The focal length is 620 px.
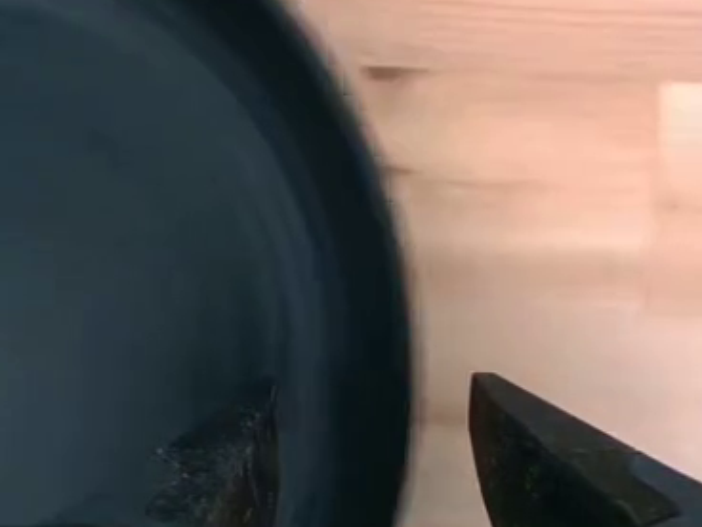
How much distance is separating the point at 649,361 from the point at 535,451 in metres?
0.06

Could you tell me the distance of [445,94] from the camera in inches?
5.18

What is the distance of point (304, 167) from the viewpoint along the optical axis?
4.91 inches

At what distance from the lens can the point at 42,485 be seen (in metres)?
0.12

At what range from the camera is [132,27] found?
0.13 metres

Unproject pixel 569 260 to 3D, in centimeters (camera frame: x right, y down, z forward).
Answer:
(4.4, 0.0, 12.7)

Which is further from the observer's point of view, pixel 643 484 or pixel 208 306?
pixel 208 306

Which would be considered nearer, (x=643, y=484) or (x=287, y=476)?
(x=643, y=484)

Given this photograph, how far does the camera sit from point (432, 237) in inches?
5.06

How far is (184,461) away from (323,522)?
0.06 meters

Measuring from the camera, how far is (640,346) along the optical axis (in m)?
0.12

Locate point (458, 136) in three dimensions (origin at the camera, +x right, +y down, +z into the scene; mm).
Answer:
(22, -26, 131)

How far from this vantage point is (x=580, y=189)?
5.05 inches

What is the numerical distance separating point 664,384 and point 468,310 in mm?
41

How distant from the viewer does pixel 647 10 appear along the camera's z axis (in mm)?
132

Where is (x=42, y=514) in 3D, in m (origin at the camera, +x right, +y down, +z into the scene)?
(-0.063, 0.051, 0.121)

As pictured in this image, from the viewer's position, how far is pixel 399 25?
0.13 metres

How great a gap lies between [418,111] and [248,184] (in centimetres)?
3.8

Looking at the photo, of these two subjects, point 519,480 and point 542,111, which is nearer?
point 519,480

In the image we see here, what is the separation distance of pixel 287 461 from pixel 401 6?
0.10 metres

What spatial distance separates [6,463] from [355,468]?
72 millimetres
